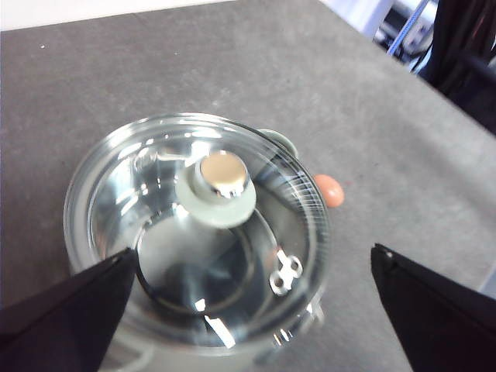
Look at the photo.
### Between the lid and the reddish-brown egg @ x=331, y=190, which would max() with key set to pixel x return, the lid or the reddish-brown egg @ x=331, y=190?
the reddish-brown egg

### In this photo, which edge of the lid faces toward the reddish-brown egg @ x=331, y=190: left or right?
right

